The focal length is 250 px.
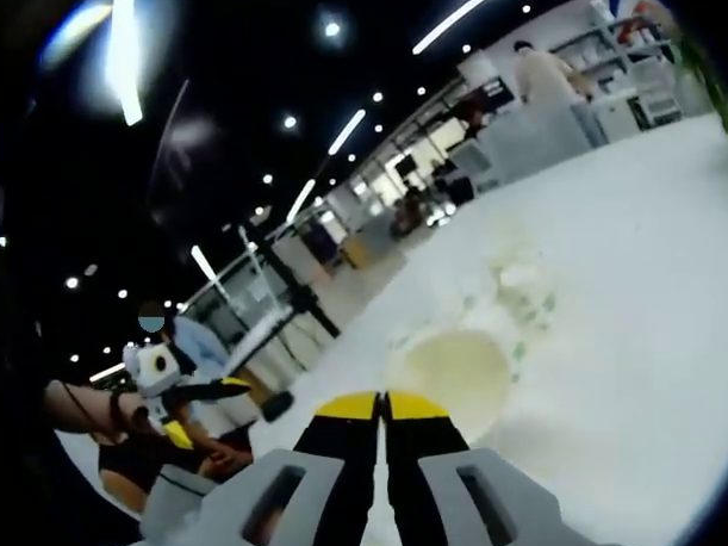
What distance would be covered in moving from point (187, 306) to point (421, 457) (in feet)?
21.370

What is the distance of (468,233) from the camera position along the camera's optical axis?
73.0 centimetres

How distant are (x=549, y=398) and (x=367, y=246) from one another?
5.076m

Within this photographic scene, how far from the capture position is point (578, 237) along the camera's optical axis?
12.23 inches

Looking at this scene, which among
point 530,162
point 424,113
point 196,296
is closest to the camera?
point 530,162

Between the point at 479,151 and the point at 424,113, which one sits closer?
the point at 479,151

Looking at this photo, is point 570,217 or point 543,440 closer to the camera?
point 543,440

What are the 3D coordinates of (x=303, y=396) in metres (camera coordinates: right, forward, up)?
(-0.140, 0.511, -0.276)

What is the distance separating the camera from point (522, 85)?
139.6 centimetres

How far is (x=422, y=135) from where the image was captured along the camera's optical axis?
4774mm

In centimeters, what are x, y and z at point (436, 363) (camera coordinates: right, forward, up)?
(3.4, 10.9, -4.2)

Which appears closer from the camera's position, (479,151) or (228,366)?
(228,366)

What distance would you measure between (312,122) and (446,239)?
3.778m

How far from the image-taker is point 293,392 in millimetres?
560

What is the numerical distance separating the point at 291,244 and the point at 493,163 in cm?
525.2

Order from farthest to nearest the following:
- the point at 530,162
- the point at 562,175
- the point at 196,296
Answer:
the point at 196,296 → the point at 530,162 → the point at 562,175

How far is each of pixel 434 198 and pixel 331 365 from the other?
4841mm

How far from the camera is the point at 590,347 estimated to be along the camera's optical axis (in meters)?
0.167

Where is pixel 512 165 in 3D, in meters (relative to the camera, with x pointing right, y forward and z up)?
(0.607, 0.847, 0.454)

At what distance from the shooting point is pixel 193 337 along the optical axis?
1372 millimetres

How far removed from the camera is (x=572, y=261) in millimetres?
285

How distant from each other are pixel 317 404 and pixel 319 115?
417.9cm

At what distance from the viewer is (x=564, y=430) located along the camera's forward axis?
127mm
